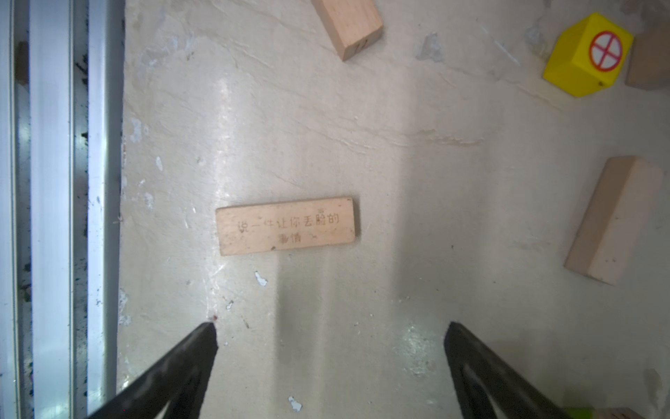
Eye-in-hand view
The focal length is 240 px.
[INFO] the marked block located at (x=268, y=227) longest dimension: 0.075 meters
